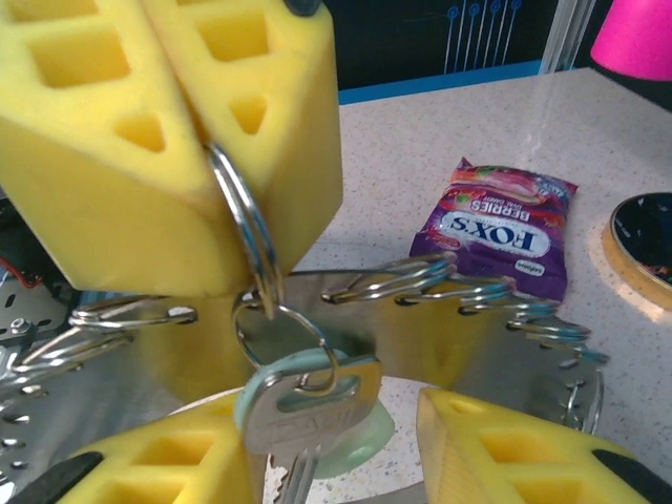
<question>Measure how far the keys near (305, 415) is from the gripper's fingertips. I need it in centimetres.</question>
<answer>That's about 1.6 centimetres.</answer>
